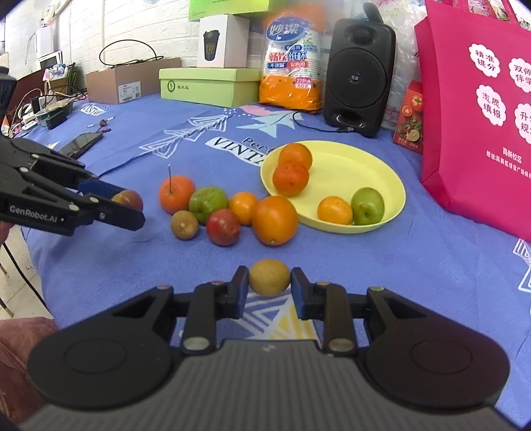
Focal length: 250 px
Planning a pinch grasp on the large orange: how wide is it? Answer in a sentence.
It's about 40 millimetres across.
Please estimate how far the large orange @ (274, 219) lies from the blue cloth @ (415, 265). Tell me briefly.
Around 146 millimetres, point to point.
